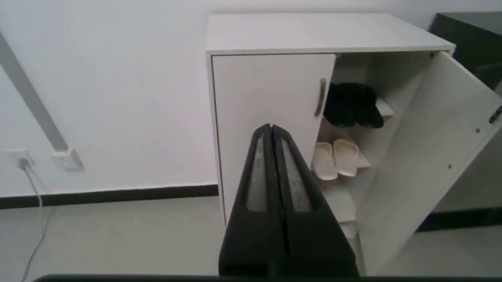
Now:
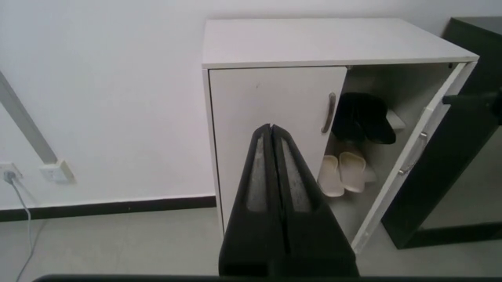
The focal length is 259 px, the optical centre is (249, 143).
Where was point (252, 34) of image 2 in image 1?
[250, 26]
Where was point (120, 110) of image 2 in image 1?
[128, 100]
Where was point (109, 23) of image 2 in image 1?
[119, 18]
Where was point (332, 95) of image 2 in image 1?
[323, 81]
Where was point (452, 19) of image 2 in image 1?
[438, 14]
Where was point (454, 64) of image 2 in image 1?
[435, 53]
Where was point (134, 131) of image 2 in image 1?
[141, 120]
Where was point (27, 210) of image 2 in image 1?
[39, 196]
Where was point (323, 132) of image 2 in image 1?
[315, 115]
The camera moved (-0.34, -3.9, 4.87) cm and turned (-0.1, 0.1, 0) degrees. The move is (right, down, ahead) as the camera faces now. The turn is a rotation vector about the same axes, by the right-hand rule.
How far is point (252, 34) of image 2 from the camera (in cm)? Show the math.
Same point in image 1: (250, 26)
Lens distortion: small
With the camera's turn undone = (250, 26) rotated by (0.1, -0.1, 0) degrees = (250, 25)
Parallax in y = 25 − 34 = -9 px, too small to triangulate
Depth by eye ≈ 51.0 cm
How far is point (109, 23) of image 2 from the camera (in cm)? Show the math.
Same point in image 1: (119, 18)
Lens distortion: small
With the camera's turn undone = (119, 18) rotated by (0.1, -0.1, 0) degrees = (118, 17)
Parallax in x = 118 − 109 = 9 px, too small to triangulate
Depth by eye ≈ 59.1 cm
